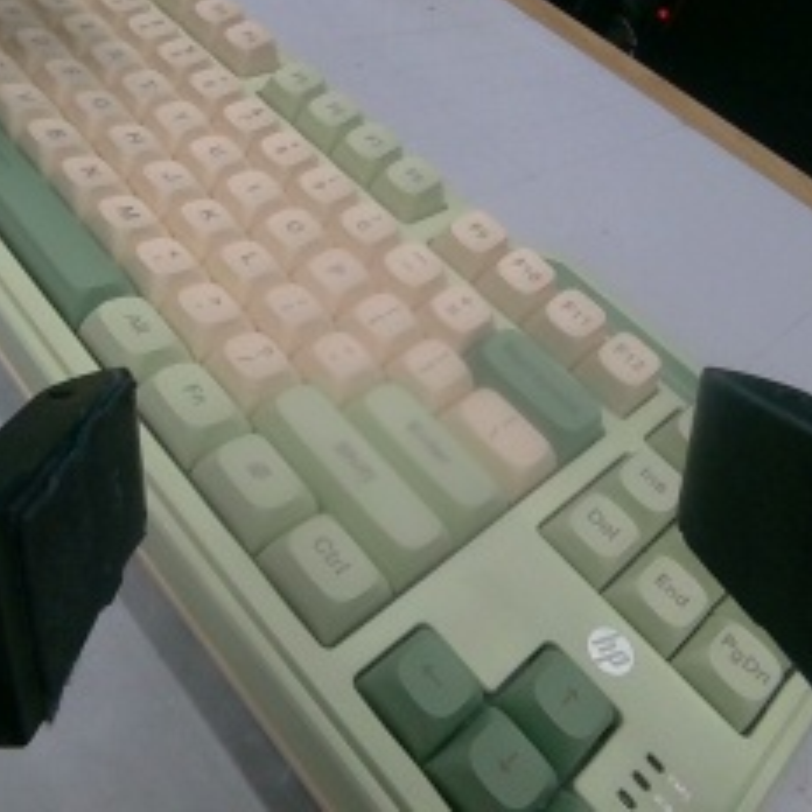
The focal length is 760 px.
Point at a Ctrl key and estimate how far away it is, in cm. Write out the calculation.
Pixel: (330, 582)
Edges: (292, 532), (359, 622)
Apparent span = √((359 − 292)² + (622 − 532)²) = 112 px
Physical span ≈ 2.1 cm
Distance from the camera = focal length × physical span / apparent span = 760 × 2.1 / 112 = 14.2 cm
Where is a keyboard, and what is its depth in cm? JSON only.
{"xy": [474, 631], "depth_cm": 15.3}
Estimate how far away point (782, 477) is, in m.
0.082
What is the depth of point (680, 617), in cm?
15.9
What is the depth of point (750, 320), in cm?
30.6
